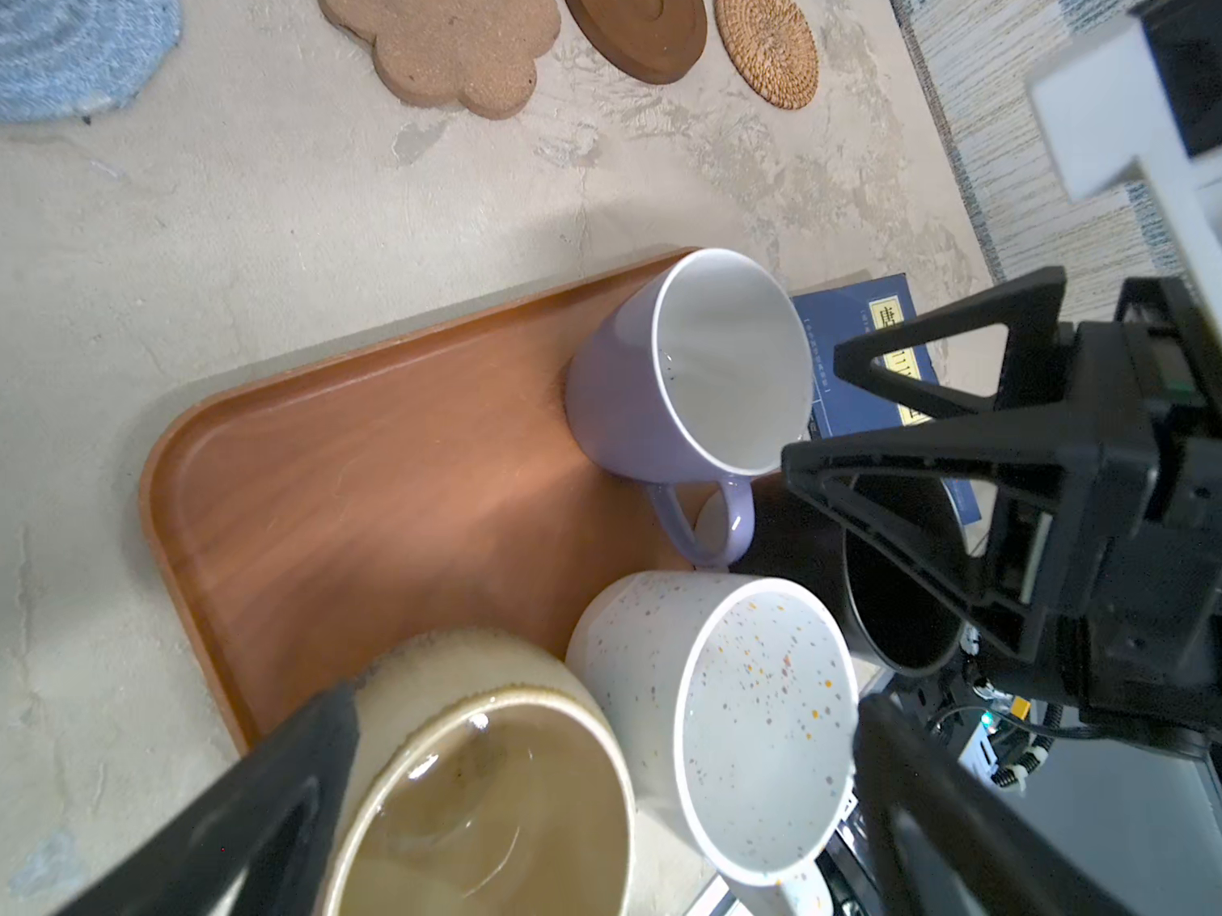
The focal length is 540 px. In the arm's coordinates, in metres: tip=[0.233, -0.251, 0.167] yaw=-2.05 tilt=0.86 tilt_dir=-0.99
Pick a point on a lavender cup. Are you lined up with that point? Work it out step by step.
Lavender cup: at (657, 388)
Spot straight below the gripper: (472, 668)
Offset right in the picture ≈ 0.061 m
Offset up in the picture ≈ 0.085 m
Picture right, in the arm's axes = (cos(yaw), sin(yaw)) = (cos(-2.05), sin(-2.05)) = (-0.461, -0.887)
Picture up, in the arm's axes = (-sin(yaw), cos(yaw)) = (0.887, -0.461)
Move = offset right × picture right + offset up × picture up = 0.061 × (-0.461, -0.887) + 0.085 × (0.887, -0.461) = (0.047, -0.093) m
Goal = tip + move = (0.233, -0.251) + (0.047, -0.093) = (0.280, -0.344) m
Distance to move = √(0.047² + (-0.093)²) = 0.104 m
Lined up (within 0.02 m)? 0.104 ≥ 0.02, so no
